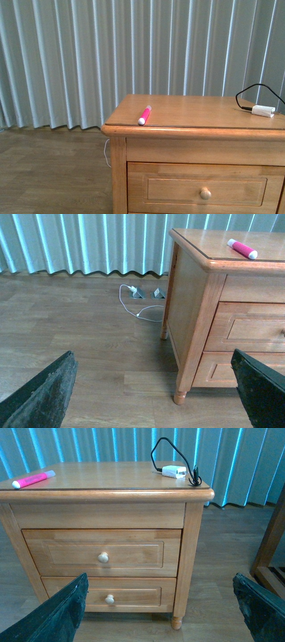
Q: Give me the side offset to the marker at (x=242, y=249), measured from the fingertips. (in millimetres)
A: 220 millimetres to the right
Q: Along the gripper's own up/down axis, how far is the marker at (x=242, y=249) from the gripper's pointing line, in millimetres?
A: 3 millimetres up
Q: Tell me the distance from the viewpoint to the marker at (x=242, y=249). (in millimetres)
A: 392 millimetres
